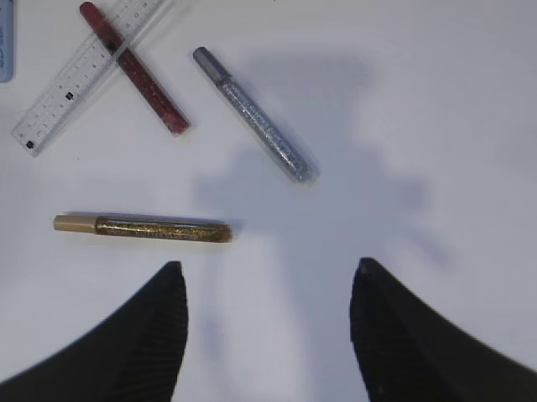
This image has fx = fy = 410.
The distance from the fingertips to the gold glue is 19.7 cm.
